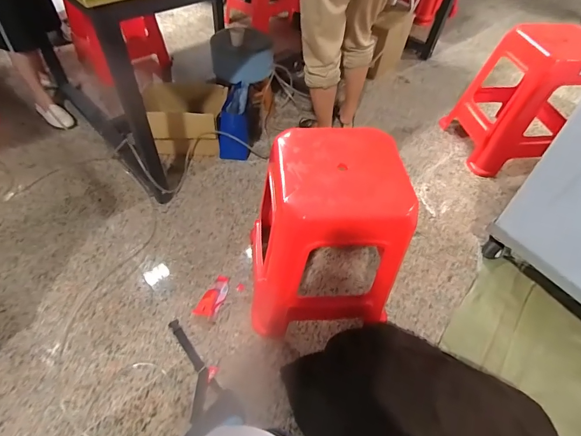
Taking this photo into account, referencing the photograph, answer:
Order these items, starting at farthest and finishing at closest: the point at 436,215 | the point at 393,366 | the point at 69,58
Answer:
the point at 69,58, the point at 436,215, the point at 393,366

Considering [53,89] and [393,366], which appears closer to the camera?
[393,366]

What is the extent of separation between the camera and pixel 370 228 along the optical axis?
2.450 feet

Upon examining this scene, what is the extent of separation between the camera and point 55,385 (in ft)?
3.025

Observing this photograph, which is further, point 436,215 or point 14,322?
point 436,215

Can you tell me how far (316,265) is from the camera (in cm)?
122.0

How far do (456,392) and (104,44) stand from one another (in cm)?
118.6

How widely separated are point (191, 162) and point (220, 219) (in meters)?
0.370

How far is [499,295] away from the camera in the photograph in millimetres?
1204

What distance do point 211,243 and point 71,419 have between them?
2.120 ft

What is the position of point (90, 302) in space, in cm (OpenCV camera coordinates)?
(-65.2, 27.6, 107.2)

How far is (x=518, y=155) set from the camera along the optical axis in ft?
5.275

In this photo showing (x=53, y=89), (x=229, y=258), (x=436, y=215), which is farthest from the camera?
(x=53, y=89)

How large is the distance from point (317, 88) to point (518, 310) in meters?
1.064

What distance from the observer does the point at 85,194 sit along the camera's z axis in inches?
52.79

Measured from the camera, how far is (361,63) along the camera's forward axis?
147.2cm

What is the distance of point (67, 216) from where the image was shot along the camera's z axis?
4.192ft

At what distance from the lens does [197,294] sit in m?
1.111

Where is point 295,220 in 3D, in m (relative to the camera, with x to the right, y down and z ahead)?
(0.009, 0.007, 0.727)

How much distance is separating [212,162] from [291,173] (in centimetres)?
84.6

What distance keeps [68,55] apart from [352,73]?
1.881 meters

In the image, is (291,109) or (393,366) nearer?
(393,366)

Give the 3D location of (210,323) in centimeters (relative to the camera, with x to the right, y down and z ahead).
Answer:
(-25.5, 33.5, 106.0)
